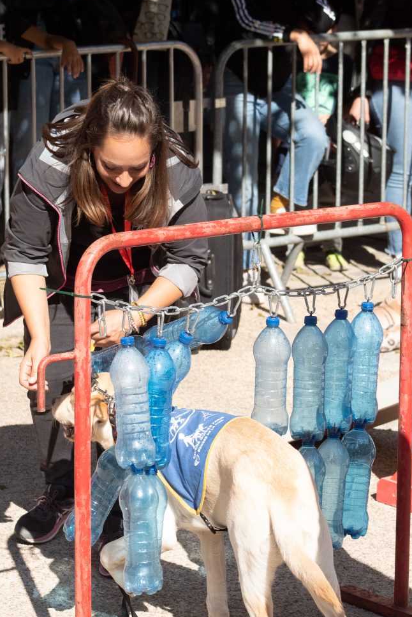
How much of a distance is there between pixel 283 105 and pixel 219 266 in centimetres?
173

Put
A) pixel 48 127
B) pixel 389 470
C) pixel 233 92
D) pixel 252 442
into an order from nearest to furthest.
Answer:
1. pixel 252 442
2. pixel 48 127
3. pixel 389 470
4. pixel 233 92

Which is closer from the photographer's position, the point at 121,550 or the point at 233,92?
the point at 121,550

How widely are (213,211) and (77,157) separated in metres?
2.71

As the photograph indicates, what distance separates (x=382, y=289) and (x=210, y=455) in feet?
15.5

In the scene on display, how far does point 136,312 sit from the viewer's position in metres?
3.16

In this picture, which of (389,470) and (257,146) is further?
(257,146)

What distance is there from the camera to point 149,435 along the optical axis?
8.97 feet

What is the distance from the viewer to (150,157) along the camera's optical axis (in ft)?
10.5

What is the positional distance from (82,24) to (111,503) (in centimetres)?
427

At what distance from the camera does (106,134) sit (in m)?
3.08

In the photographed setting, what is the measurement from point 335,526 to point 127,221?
1.26 m

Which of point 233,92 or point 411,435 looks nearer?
point 411,435

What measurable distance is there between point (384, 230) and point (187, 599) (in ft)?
14.6

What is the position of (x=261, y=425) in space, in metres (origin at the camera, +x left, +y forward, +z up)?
(-0.17, 2.96, -0.37)

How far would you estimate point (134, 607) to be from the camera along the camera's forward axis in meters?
3.44

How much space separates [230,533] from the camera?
283 centimetres

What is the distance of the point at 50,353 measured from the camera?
3.66m

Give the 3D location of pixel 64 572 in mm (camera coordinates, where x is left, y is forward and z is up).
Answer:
(547, 3659, -1025)

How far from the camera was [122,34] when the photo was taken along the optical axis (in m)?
6.40

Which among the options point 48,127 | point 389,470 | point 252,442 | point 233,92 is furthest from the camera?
point 233,92

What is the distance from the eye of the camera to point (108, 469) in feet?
9.82

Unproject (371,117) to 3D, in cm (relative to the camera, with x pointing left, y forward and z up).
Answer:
(-134, 767, 155)
